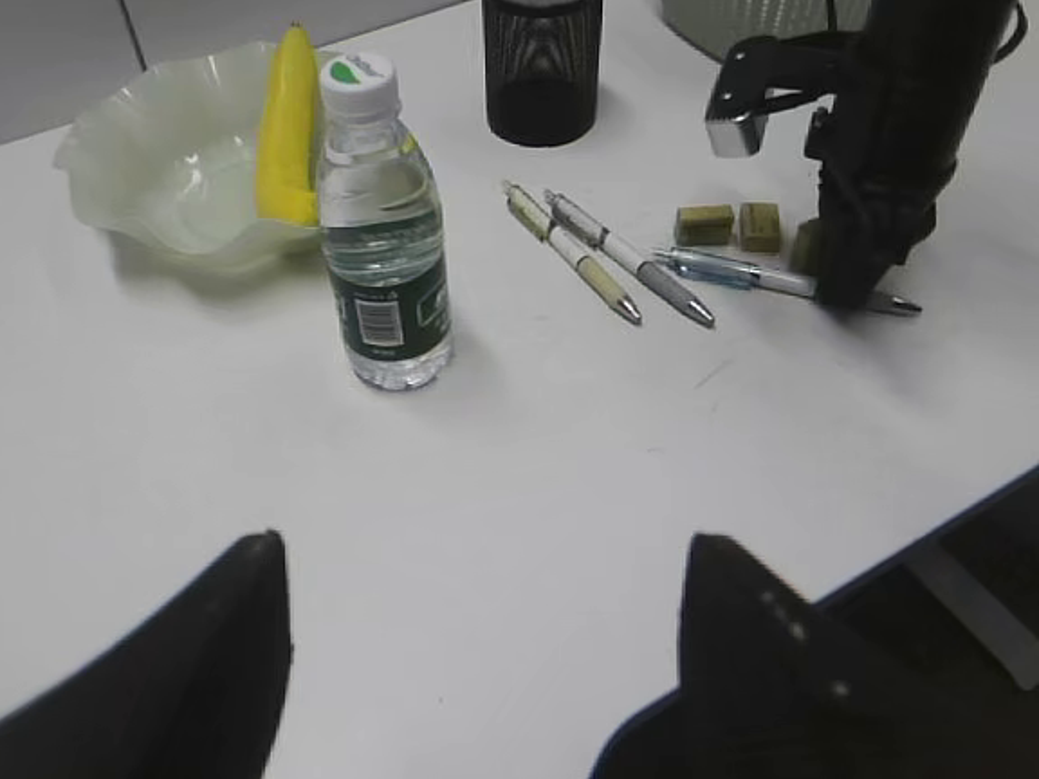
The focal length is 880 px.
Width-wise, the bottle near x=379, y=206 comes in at 54 millimetres.
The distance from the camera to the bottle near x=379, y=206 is 387 millimetres.
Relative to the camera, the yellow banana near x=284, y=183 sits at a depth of 533 millimetres.
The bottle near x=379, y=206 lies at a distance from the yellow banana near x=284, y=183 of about 167 millimetres.
